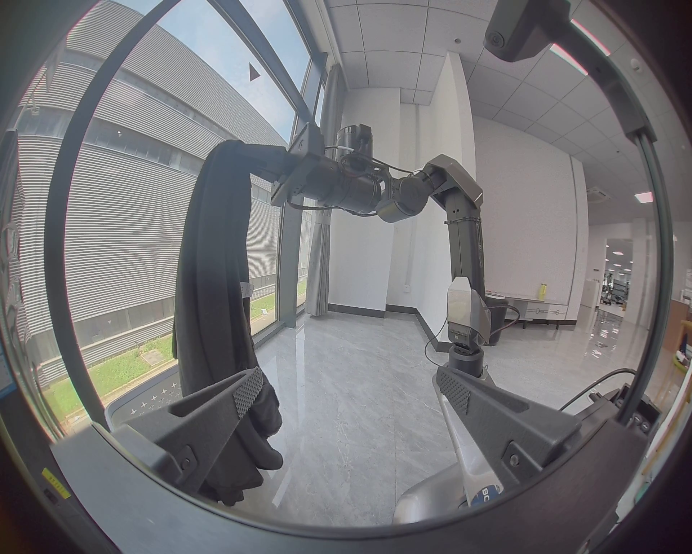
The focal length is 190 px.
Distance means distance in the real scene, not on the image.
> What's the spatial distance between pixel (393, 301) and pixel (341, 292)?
Approx. 69.3 cm.
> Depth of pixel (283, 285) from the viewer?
Approx. 145.8 cm.
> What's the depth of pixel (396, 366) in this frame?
Approx. 119.7 cm.
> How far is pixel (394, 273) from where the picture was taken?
Approx. 227.1 cm.
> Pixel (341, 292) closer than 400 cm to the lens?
Yes.
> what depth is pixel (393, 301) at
Approx. 231.8 cm.
